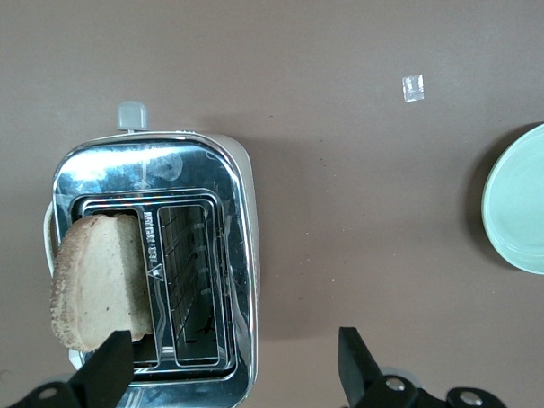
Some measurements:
Operator: With columns numbered from the left edge, is the column shift that would bring the toaster to the centre positive or negative?
Robot: positive
Operator: Suppose the toaster stays put and the gripper edges right from the camera's view. Does the gap between them shrink?
Robot: no
